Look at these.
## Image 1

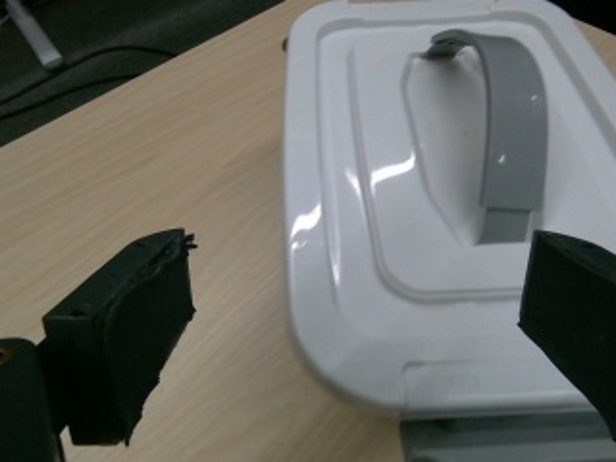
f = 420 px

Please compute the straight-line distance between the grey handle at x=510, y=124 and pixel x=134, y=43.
Around 174.0 centimetres
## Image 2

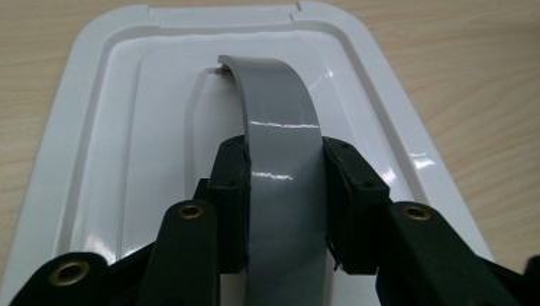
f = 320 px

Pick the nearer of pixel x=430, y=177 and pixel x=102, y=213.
Pixel x=102, y=213
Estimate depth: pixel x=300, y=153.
Around 9.4 centimetres
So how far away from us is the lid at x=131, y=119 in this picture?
Around 16.0 centimetres
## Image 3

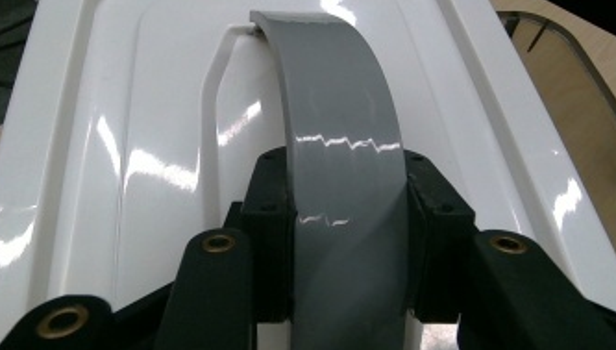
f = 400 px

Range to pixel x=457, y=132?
Around 12.2 centimetres
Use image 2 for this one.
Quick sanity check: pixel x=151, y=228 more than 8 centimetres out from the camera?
Yep
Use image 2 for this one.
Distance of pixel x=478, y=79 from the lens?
Around 23.2 centimetres
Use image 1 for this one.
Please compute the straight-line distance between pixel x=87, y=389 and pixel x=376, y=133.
Around 17.3 centimetres
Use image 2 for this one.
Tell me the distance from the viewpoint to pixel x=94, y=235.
Around 13.2 centimetres
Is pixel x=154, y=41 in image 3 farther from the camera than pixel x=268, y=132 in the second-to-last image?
Yep
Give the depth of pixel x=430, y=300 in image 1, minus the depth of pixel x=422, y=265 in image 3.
8.6 centimetres
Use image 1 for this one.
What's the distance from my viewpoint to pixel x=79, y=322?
Around 6.2 centimetres
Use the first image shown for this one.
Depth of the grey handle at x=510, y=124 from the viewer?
Around 17.3 centimetres
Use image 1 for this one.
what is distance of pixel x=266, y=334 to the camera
Around 28.8 centimetres
